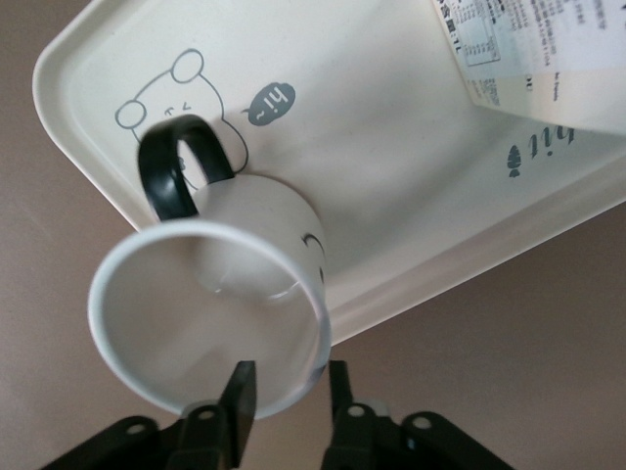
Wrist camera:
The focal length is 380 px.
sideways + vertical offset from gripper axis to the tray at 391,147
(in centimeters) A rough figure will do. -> right by 5 cm, up by 11 cm
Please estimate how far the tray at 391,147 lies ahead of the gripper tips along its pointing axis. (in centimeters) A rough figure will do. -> around 5 cm
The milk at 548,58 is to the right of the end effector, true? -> yes
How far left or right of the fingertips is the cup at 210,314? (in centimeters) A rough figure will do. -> left by 5 cm
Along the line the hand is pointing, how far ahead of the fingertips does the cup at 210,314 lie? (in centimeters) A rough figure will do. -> around 5 cm
